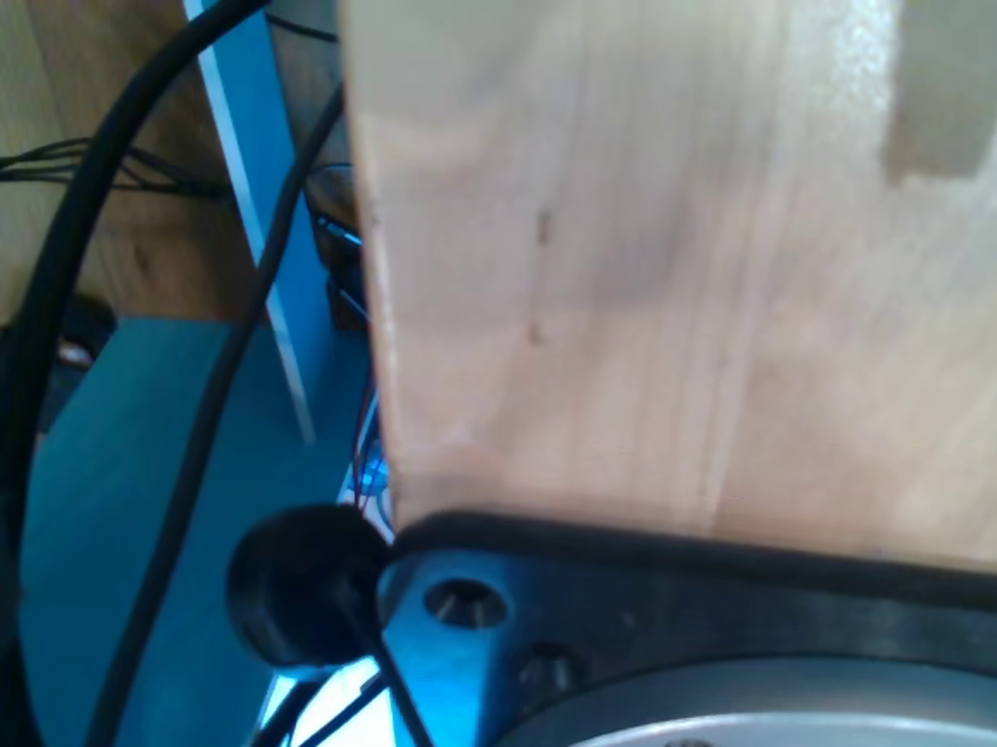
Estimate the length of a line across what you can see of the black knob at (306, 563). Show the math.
True size ~ 2.5 cm
Endpoints: (306, 505), (306, 666)
Size in pixels = 666 - 505 = 161 px
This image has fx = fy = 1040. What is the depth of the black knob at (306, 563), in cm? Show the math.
Distance = focal length * true size / size in pixels = 1040 * 2.5 / 161 = 16.1 cm
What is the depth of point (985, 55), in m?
0.094
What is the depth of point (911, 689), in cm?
13.5
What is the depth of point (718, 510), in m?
0.139
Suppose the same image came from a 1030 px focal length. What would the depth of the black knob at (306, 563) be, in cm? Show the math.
Distance = focal length * true size / size in pixels = 1030 * 2.5 / 161 = 16.0 cm
